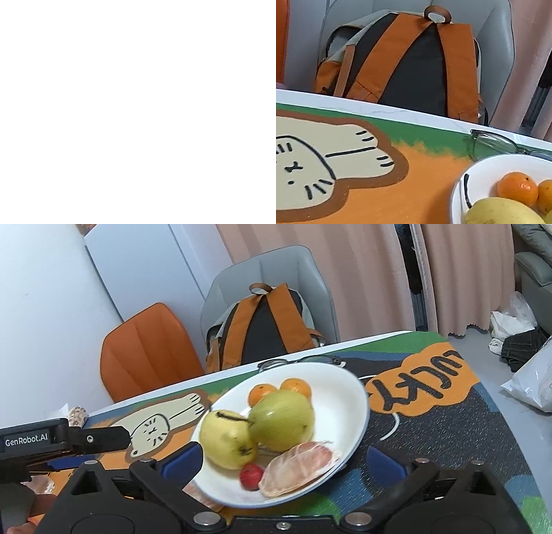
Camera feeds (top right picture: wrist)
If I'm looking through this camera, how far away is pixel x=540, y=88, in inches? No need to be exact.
Roughly 66 in from the viewpoint.
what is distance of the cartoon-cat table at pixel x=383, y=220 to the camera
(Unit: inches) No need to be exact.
The camera is 11 in from the cartoon-cat table at pixel x=383, y=220.
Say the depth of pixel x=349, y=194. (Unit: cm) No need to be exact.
I'd say 31 cm.
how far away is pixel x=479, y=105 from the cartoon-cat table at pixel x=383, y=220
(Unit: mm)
Approximately 435 mm.
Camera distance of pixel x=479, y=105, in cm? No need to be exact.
About 67 cm.
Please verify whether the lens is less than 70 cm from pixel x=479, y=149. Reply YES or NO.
YES
